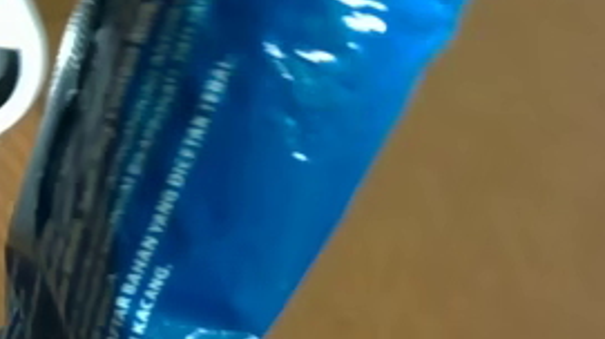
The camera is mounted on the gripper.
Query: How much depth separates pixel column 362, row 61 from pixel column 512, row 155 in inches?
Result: Just about 7.5 in.
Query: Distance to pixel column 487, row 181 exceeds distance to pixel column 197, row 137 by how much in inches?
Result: 8.0 in.
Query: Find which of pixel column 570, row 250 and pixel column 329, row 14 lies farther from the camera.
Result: Pixel column 570, row 250 is farther.
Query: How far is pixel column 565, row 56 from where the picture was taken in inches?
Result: The camera is 9.1 in from pixel column 565, row 56.
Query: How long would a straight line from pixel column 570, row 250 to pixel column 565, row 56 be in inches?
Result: Looks like 3.1 in.
